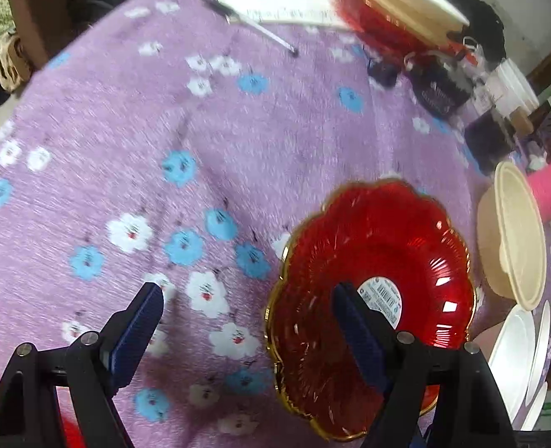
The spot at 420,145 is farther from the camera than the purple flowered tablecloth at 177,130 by 5.4 centimeters.
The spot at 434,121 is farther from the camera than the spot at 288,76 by 3.8 centimeters.
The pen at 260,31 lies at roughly 19.8 centimeters from the camera.
